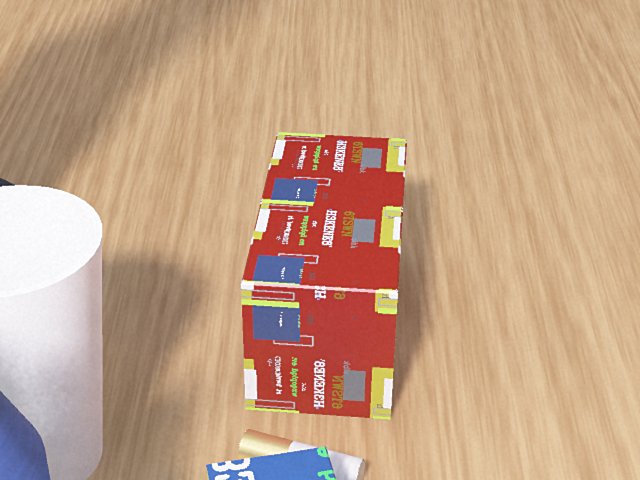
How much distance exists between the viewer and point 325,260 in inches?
19.20

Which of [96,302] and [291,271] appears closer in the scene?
[96,302]

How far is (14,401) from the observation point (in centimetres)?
43.5

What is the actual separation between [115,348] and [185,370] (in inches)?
1.44

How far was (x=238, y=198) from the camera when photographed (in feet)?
2.137

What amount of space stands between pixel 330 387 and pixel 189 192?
0.192 meters

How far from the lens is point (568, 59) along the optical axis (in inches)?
31.16

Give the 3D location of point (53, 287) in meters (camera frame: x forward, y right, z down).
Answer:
(0.409, -0.091, 0.016)

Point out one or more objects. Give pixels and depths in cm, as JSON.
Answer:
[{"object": "box", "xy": [325, 277], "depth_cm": 47.8}]

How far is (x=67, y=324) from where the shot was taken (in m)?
0.424

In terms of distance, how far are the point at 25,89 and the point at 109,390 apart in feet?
0.960

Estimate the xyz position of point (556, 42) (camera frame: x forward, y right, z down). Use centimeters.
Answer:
(81.2, 16.1, -13.5)

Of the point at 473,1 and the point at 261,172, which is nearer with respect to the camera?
the point at 261,172

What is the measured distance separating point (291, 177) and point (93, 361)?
0.136m

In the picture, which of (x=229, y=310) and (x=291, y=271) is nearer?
(x=291, y=271)

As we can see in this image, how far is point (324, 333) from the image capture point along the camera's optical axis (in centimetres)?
48.6

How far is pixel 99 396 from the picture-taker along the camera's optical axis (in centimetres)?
46.9

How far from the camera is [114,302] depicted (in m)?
0.576
